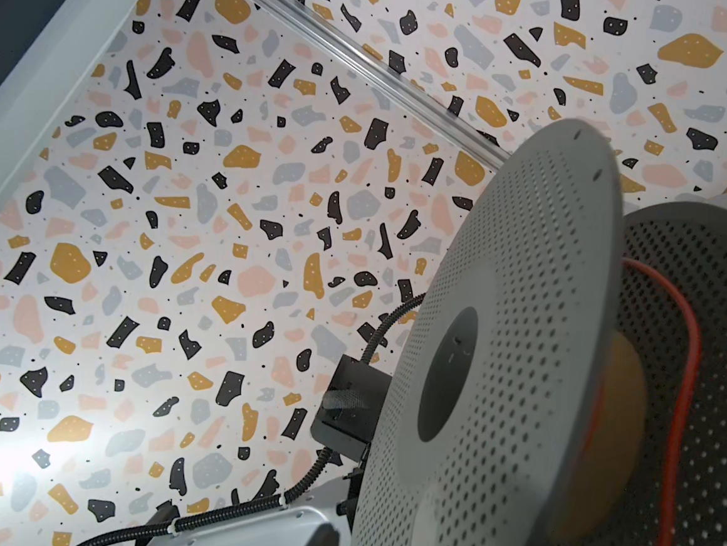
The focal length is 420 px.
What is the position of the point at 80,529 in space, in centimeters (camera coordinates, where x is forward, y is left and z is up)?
(71.6, 43.5, -38.0)

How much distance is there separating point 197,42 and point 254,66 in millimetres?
101

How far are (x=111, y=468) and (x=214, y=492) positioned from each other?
6.39 inches

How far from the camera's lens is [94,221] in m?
0.793

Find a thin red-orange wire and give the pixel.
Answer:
(687,385)

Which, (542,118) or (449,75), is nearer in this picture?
(542,118)

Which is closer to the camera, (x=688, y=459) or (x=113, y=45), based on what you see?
(x=688, y=459)

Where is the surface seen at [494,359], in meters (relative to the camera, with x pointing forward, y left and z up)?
(0.119, -0.039, -0.024)

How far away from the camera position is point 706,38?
413 mm

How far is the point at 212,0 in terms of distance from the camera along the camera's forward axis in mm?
828

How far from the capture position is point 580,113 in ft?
1.978

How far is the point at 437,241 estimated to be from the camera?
79.8 centimetres

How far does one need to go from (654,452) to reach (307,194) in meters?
0.731

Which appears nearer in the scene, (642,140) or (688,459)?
(688,459)

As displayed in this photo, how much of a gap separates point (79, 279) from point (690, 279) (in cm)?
86.3

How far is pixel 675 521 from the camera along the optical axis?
0.350 ft

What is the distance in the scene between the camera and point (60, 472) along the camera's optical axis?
730mm

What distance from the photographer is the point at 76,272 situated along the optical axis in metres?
0.781
